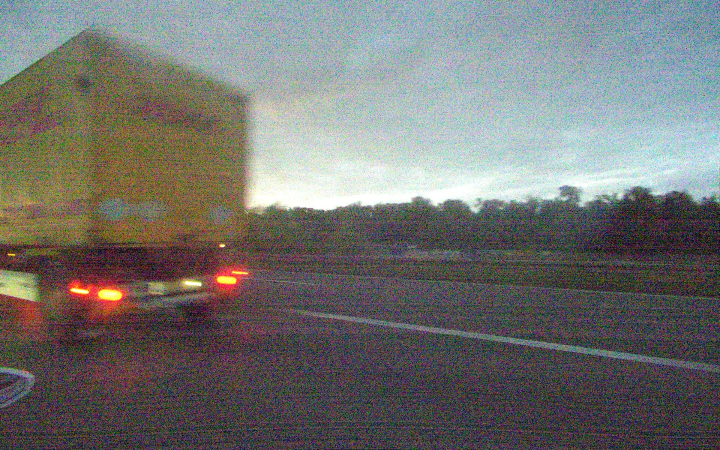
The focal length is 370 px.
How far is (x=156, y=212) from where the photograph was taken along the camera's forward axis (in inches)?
168

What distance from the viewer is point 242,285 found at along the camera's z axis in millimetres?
5727

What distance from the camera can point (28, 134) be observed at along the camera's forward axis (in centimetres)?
568

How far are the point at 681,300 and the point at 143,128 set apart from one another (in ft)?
39.4

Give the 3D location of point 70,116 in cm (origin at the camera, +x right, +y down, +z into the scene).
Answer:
(-382, -146, 485)

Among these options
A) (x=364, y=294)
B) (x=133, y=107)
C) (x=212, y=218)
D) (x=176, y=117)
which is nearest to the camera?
(x=133, y=107)

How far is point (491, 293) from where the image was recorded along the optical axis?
9.84m

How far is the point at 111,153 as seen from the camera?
423cm

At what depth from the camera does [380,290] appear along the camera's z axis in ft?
33.9

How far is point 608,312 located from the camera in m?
7.31

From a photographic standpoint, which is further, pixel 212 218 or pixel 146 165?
pixel 212 218

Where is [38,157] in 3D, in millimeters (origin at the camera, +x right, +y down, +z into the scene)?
(-4788, -1059, 5475)

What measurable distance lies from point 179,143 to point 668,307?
978 centimetres

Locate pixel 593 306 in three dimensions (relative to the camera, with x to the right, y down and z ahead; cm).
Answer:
(500, 155, 791)

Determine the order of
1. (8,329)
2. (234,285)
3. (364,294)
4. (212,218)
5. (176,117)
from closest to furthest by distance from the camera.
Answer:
1. (176,117)
2. (212,218)
3. (234,285)
4. (8,329)
5. (364,294)

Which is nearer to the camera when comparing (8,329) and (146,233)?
(146,233)

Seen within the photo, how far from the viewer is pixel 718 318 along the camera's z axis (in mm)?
6771

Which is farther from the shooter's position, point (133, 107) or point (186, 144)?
point (186, 144)

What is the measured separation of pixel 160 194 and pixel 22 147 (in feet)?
10.8

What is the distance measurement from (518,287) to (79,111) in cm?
1156

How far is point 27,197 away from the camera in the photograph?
223 inches

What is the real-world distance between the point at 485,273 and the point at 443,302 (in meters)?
5.63

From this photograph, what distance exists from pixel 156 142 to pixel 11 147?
3.71 metres
